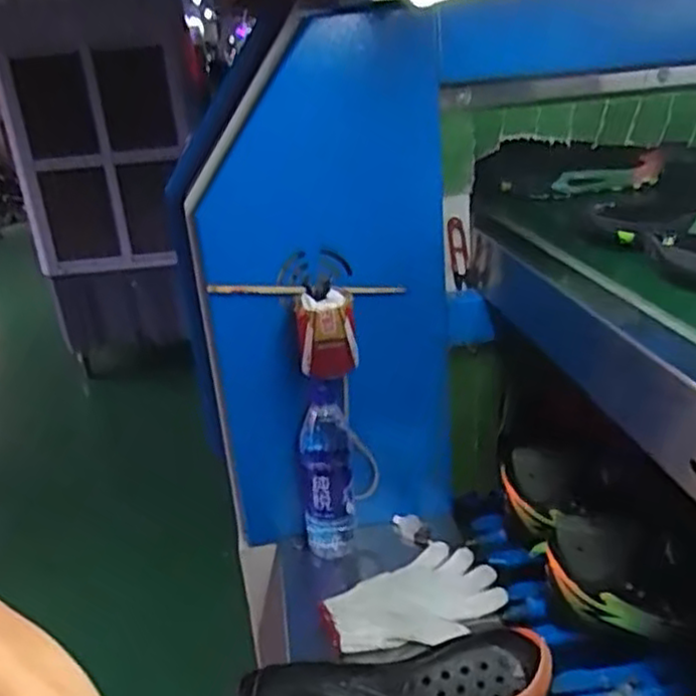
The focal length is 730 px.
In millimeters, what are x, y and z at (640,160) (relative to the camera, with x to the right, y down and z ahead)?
(375, -241, 940)

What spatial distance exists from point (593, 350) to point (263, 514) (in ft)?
1.729

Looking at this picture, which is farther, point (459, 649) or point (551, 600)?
point (551, 600)

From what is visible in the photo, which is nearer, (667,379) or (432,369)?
(667,379)

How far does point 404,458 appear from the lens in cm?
98.5

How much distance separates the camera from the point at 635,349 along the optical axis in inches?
21.19

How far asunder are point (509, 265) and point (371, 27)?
28.8 centimetres

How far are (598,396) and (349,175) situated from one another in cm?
42.0

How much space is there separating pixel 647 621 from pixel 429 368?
38.4cm

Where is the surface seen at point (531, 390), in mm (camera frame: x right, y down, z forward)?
(236, 55, 941)

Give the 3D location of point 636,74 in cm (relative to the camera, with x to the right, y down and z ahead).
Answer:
(32.4, -30.7, 82.5)

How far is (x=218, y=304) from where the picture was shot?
84.6cm

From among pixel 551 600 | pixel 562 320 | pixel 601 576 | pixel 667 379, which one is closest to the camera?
pixel 667 379

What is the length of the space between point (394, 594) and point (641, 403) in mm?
405

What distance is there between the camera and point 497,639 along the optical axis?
66.1 centimetres

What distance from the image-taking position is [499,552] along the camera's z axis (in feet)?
3.108

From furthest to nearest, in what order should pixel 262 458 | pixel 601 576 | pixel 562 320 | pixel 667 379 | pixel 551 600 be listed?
pixel 262 458 → pixel 551 600 → pixel 601 576 → pixel 562 320 → pixel 667 379

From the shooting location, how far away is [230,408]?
92.6 cm

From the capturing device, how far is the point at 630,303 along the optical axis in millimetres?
601

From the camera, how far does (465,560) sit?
87.3cm

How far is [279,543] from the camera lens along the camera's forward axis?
3.140 feet

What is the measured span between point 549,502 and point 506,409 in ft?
0.493

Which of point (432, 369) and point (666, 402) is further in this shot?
point (432, 369)
